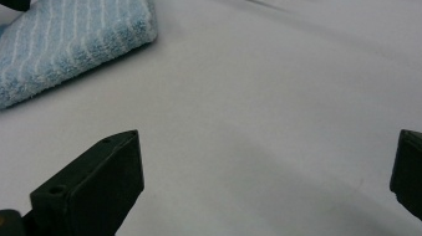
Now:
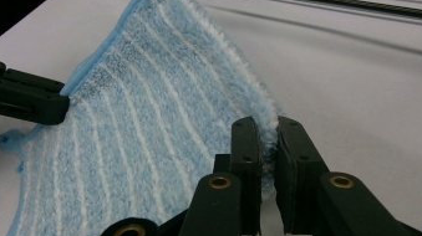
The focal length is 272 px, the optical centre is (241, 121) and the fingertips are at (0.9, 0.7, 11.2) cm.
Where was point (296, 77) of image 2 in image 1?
[176, 8]
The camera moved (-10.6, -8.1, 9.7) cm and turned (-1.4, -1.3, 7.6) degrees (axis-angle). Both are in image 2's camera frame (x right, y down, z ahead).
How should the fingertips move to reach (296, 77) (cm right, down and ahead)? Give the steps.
Same point in image 1: (176, 8)
Lens distortion: small
Without the rotation = (176, 8) rotated by (1.4, 1.3, -7.6) degrees = (167, 10)
Shift in x = 167 - 296 = -129 px
Pixels from centre = 167 - 241 = -74 px
Depth = (focal length * move right - pixels from centre * move ahead) / shift = (272 * (-10.6) - (-74) * 9.7) / (-129) = (-2883.2 - (-717.8)) / (-129) = -2165.4 / (-129) = 16.8 cm
Right of the camera = (x - centre x) * depth / focal length = (296 - 241) * 16.8 / 272 = 3.4 cm
Down from the camera = (y - centre y) * depth / focal length = (77 - 121) * 16.8 / 272 = -2.7 cm
From the fingertips = (right, down, depth) - fingertips = (3.4, -2.7, 16.8) - (0.9, 0.7, 11.2) = (2.5, -3.4, 5.6) cm
Between the fingers? no
